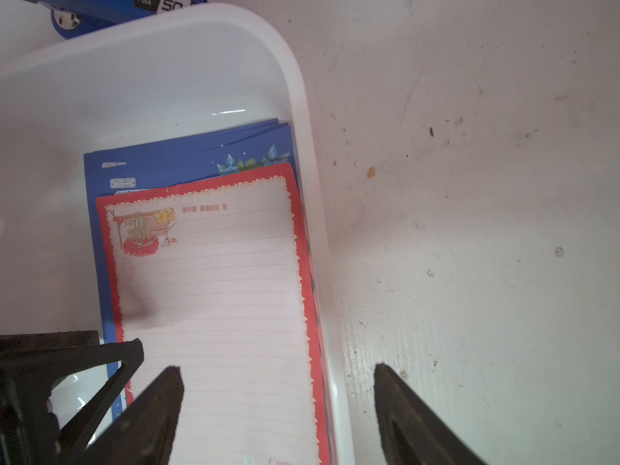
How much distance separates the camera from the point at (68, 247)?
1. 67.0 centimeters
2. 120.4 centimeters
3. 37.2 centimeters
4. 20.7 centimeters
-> 4
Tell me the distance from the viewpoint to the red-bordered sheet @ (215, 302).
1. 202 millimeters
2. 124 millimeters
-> 1
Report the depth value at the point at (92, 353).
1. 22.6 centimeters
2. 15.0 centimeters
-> 2
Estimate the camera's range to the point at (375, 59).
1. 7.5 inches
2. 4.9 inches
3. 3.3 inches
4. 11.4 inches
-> 1
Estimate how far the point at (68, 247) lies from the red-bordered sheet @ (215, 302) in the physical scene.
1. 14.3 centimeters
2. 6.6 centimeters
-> 1
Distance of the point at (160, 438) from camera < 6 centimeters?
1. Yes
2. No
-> 2
